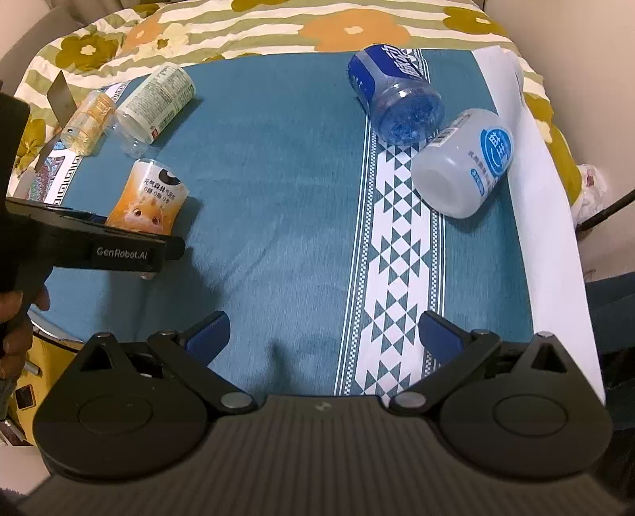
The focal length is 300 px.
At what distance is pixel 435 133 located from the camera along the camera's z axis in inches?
9.44

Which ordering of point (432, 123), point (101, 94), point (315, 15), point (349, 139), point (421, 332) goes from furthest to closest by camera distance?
1. point (315, 15)
2. point (101, 94)
3. point (349, 139)
4. point (432, 123)
5. point (421, 332)

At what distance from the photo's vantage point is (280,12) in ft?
2.297

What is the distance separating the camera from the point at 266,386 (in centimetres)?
19.2

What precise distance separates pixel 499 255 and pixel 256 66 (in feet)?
1.143

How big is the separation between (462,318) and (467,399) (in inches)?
6.23

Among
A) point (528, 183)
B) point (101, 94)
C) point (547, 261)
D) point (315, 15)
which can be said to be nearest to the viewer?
point (547, 261)

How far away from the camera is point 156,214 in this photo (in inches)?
7.94

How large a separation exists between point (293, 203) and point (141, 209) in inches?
4.88

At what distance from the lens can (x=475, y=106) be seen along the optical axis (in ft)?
0.874

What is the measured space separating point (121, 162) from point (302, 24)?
67.4 cm

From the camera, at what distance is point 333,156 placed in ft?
0.839

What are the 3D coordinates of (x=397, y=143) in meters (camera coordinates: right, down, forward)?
(0.067, -0.093, 0.246)

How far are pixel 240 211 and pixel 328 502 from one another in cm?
23.6

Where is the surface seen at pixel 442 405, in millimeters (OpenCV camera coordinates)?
(26, 34, 54)

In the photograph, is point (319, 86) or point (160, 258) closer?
point (160, 258)

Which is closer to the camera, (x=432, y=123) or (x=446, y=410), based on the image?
(x=446, y=410)

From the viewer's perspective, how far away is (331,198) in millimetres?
241

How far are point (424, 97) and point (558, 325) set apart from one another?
194mm

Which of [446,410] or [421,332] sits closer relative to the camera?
[446,410]

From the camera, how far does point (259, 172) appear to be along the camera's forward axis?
0.258m

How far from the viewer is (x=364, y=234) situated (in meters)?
0.226

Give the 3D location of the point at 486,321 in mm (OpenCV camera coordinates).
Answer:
(121, 54, 190)
